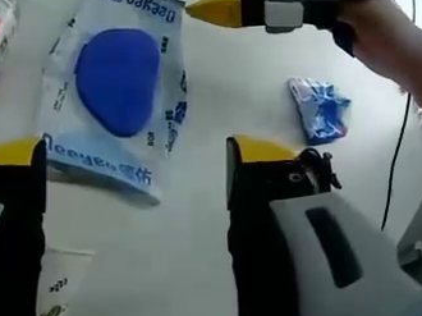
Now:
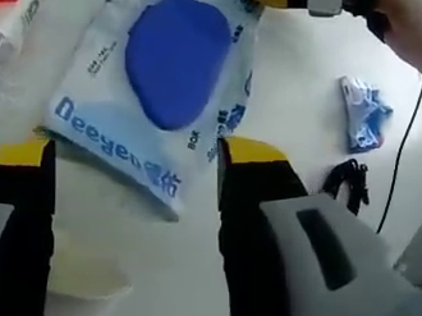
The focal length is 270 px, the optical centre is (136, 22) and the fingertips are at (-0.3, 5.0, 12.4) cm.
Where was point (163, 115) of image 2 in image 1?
[118, 121]
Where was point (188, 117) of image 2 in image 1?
[141, 122]
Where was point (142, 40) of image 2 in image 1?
[89, 69]
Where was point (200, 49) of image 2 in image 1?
[137, 67]
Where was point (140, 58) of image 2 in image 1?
[90, 82]
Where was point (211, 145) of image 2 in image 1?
[166, 139]
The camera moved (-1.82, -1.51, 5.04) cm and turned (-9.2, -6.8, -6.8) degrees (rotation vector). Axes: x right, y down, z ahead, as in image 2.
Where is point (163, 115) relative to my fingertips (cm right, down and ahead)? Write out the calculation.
Match in image 1: (118, 121)
Lens distortion: small
Without the rotation = (118, 121) rotated by (9.2, 6.8, 6.8) degrees = (142, 73)
Disparity in y = 73 - 115 = -42 px
Pixels from centre = 73 - 22 = 51 px
Depth = (focal length · move down - pixels from centre · move ahead) / disparity = (270 · (-1.51) - 51 · 5.04) / (-42) = (-407.7 - 257.04) / (-42) = -664.74 / (-42) = 15.8 cm
Right of the camera ≈ 1.6 cm
Down from the camera ≈ 5.7 cm
From the fingertips = (right, down, depth) - fingertips = (1.6, 5.7, 15.8) - (-0.3, 5.0, 12.4) = (1.9, 0.7, 3.4) cm
Is that point where the fingertips would close? no
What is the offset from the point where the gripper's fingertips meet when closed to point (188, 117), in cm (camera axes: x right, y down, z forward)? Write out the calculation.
Match in image 1: (141, 122)
Lens distortion: small
Without the rotation = (141, 122) rotated by (9.2, 6.8, 6.8) degrees = (163, 77)
Disparity in y = 77 - 117 = -40 px
Pixels from centre = 77 - 22 = 55 px
Depth = (focal length · move down - pixels from centre · move ahead) / disparity = (270 · (-1.51) - 55 · 5.04) / (-40) = (-407.7 - 277.2) / (-40) = -684.9 / (-40) = 17.1 cm
Right of the camera ≈ 3.5 cm
Down from the camera ≈ 6.4 cm
From the fingertips = (right, down, depth) - fingertips = (3.5, 6.4, 17.1) - (-0.3, 5.0, 12.4) = (3.8, 1.4, 4.7) cm
Is that point where the fingertips would close? no
